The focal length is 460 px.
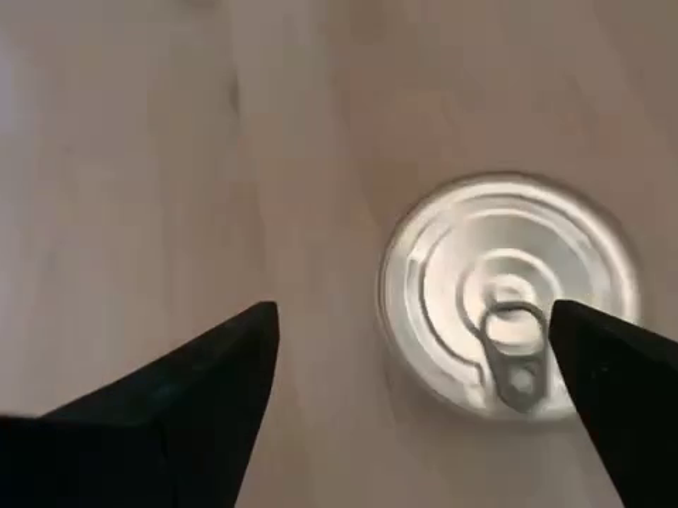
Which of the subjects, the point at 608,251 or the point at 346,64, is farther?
the point at 346,64

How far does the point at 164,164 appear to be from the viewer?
22.6 cm

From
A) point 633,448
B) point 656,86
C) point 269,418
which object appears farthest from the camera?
point 656,86

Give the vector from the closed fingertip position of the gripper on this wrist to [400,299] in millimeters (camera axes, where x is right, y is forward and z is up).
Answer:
(6, 76, 0)

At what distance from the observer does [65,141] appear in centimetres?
23.9

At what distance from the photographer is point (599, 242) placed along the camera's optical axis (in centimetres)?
18.0

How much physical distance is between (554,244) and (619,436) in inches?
4.52

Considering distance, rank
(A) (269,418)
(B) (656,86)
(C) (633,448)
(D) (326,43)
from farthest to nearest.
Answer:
1. (D) (326,43)
2. (B) (656,86)
3. (A) (269,418)
4. (C) (633,448)

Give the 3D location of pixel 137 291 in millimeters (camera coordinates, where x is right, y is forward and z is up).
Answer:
(-85, 202, -16)

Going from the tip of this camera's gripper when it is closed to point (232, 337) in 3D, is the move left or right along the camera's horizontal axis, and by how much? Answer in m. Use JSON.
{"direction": "left", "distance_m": 0.038}

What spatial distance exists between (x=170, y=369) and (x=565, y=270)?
0.513 feet

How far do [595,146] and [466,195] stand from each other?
0.063m

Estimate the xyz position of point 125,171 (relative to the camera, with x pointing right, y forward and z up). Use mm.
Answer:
(-102, 227, 40)

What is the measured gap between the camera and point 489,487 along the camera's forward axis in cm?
15.4

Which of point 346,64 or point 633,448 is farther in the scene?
point 346,64

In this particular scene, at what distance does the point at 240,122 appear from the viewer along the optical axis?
0.229 metres

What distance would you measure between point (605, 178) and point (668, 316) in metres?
0.063

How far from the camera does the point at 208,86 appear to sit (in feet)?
0.789

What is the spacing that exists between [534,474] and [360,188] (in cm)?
13.1

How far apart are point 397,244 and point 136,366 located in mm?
116

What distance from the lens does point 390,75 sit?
22.8 cm

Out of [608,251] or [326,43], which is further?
[326,43]

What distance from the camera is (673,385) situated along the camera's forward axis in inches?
2.61

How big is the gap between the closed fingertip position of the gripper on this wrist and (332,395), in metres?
0.077

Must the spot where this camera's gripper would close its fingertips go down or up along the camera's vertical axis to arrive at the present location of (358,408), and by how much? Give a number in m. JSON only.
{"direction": "down", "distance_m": 0.039}

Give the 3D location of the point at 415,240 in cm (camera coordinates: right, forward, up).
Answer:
(3.3, 19.2, 0.6)

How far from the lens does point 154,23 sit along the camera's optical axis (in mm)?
263
